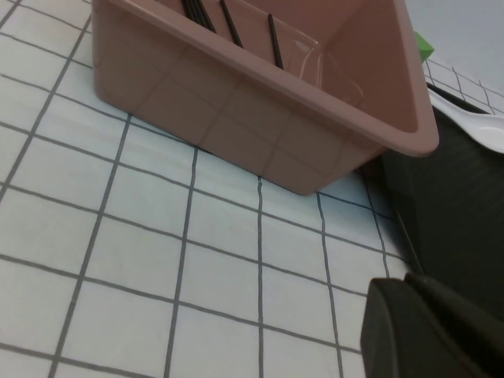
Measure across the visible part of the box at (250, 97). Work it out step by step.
Physical size: about 21.2 cm
Endpoints: (100, 97), (428, 97)
Size in pixels = 428 - 100 = 328 px
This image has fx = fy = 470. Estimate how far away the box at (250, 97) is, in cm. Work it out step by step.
Distance = focal length * physical size / size in pixels = 470 * 21.2 / 328 = 30.4 cm
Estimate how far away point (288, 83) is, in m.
0.243
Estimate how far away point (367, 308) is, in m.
0.117
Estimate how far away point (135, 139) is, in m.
0.299
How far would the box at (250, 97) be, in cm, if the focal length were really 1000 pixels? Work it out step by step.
Distance = focal length * physical size / size in pixels = 1000 * 21.2 / 328 = 64.6 cm
